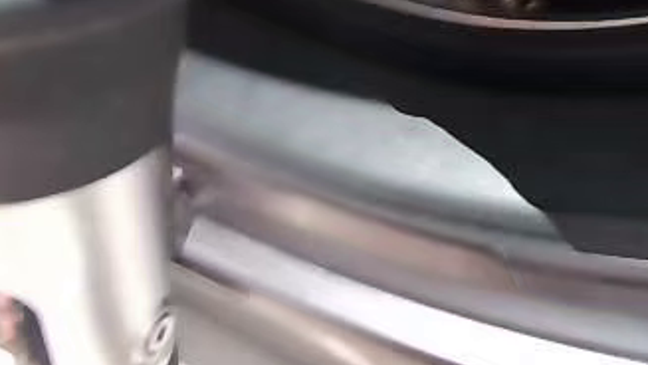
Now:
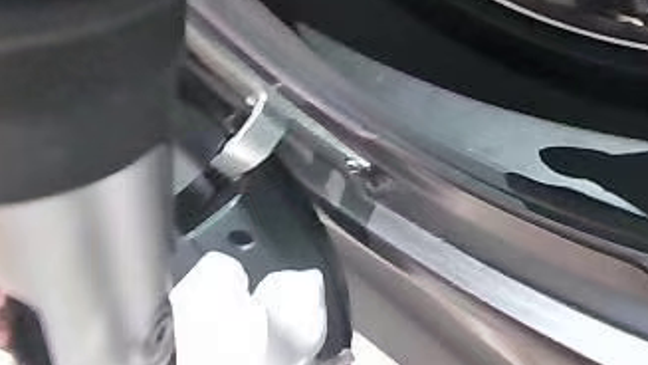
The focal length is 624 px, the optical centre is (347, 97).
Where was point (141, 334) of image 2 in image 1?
on the gripper
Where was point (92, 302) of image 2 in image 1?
on the gripper
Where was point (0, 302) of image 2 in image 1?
on the gripper
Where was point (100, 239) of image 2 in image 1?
on the gripper
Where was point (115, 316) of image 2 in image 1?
on the gripper
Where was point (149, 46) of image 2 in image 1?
on the gripper
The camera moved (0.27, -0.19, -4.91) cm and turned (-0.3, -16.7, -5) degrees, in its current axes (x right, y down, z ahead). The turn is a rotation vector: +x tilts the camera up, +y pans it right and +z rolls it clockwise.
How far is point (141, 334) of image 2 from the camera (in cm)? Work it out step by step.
Same point in image 1: it moves with the camera, so can't triangulate
Estimated depth: about 8.6 cm
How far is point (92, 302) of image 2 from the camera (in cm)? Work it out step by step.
Same point in image 1: it moves with the camera, so can't triangulate
Estimated depth: about 7.8 cm
